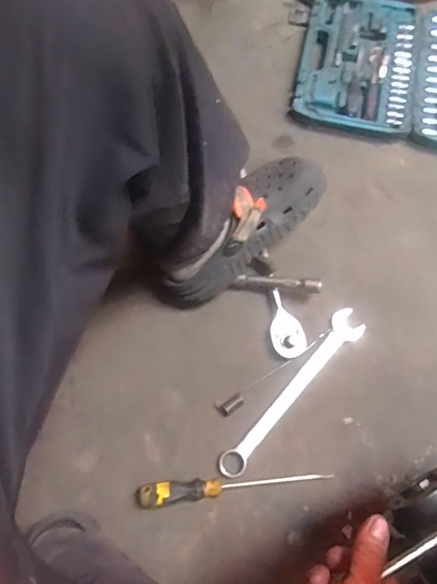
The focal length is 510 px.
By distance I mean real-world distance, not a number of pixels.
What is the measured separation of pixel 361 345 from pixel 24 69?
0.593 meters

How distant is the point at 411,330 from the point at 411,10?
598 millimetres

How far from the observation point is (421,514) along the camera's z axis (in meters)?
0.453

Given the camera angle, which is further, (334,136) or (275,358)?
(334,136)

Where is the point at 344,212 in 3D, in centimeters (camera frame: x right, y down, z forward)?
(20.4, -12.9, 80.2)

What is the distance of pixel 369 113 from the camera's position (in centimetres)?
81.6

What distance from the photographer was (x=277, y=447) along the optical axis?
2.272 ft

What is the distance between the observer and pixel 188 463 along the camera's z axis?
688mm

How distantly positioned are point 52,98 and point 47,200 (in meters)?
0.061

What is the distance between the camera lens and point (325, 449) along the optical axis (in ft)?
2.267

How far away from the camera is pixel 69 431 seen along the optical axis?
0.702m

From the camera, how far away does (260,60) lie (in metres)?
0.890

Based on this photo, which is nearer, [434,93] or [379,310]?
[379,310]

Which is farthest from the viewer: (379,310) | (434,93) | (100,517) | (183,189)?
(434,93)

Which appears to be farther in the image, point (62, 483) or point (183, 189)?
point (62, 483)

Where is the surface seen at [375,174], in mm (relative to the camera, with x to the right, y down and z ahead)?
(260, -194, 814)

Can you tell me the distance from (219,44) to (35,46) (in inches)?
29.12

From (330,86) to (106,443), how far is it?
0.663m

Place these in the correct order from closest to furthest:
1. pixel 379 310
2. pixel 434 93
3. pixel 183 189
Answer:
1. pixel 183 189
2. pixel 379 310
3. pixel 434 93

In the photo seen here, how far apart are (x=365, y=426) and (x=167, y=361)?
28.9 cm

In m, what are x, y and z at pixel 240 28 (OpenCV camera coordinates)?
(0.041, -0.494, 0.919)

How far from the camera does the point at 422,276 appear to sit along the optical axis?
768mm

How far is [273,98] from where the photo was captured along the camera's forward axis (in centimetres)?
85.2
